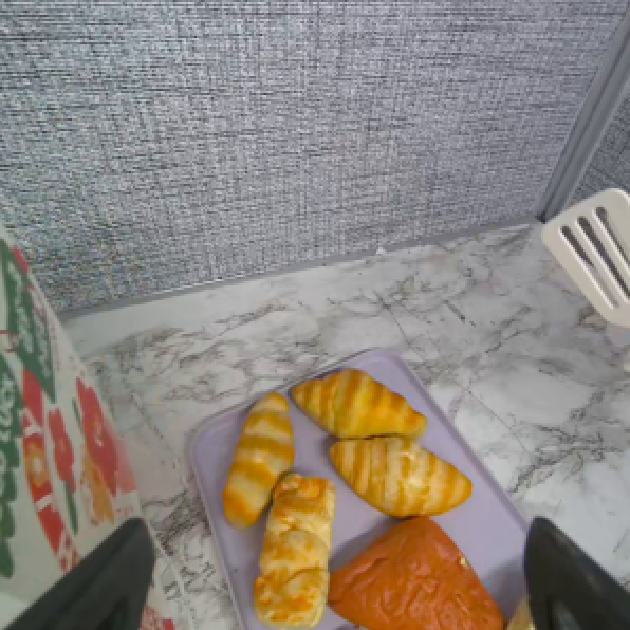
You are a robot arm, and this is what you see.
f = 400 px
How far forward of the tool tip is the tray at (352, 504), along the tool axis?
21.4cm
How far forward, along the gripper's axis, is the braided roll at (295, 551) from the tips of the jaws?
14.8cm
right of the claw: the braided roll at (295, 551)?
no
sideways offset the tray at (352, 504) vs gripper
2.1cm right
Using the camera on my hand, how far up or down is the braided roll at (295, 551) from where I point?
22.2cm down
